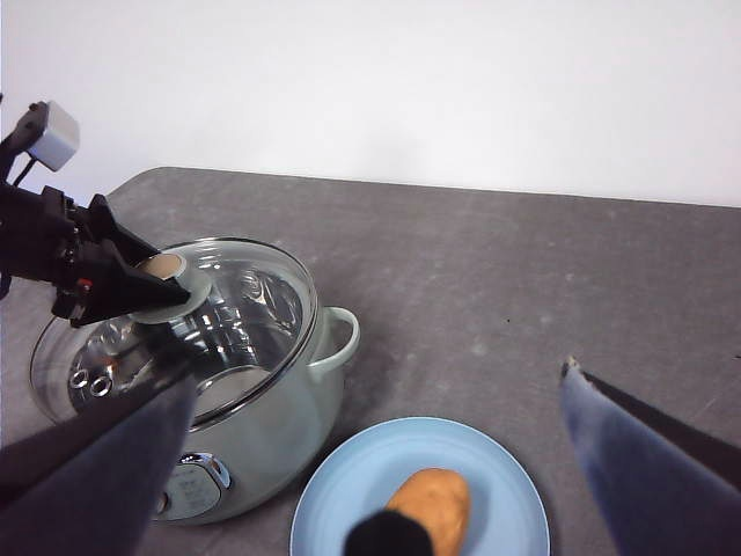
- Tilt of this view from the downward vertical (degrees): 52
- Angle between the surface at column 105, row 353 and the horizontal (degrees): 70
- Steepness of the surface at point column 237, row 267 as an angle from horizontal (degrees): 48
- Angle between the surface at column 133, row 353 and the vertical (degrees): 16
